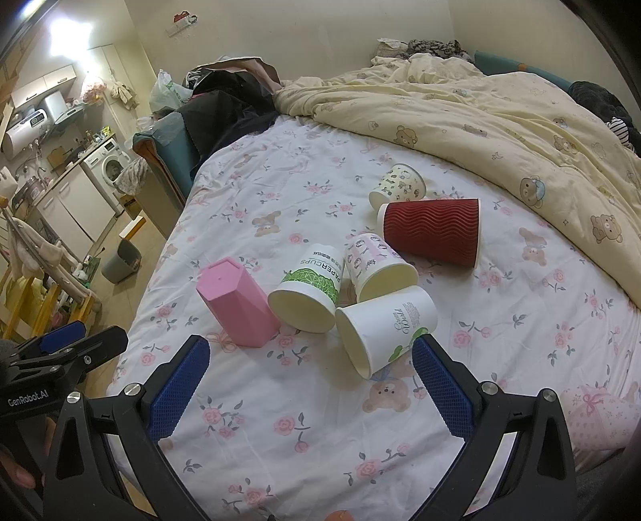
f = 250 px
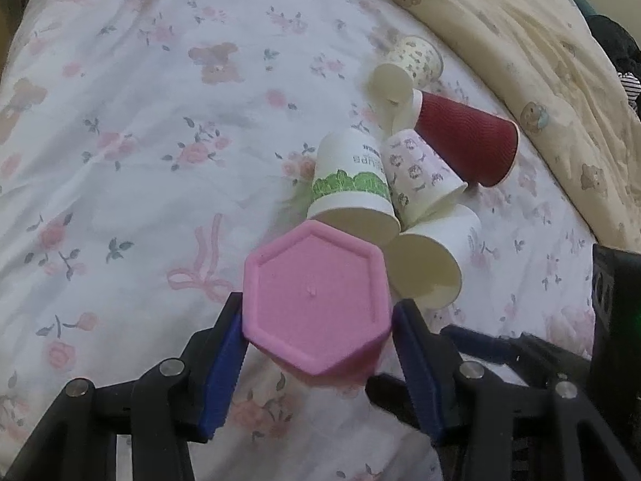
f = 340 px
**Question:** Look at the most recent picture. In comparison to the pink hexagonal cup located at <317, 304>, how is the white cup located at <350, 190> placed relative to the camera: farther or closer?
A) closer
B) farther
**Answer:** B

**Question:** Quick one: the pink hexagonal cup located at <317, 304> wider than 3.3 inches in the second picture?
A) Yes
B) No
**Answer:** B

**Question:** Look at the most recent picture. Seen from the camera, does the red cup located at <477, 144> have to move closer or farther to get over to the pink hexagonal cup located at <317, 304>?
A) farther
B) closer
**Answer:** B

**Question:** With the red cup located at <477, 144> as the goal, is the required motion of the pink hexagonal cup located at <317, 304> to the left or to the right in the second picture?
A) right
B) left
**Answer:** A

